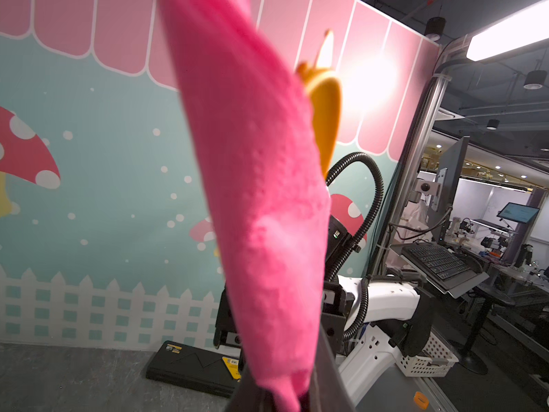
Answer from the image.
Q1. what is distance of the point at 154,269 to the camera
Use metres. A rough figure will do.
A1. It's 0.64 metres away.

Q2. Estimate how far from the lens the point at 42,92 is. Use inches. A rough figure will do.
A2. 20 inches or so.

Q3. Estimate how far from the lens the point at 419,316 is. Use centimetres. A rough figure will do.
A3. Roughly 41 centimetres.

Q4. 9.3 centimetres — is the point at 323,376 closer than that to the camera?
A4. yes

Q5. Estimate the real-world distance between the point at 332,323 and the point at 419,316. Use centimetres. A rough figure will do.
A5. Around 32 centimetres.

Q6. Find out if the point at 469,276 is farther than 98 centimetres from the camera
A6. no

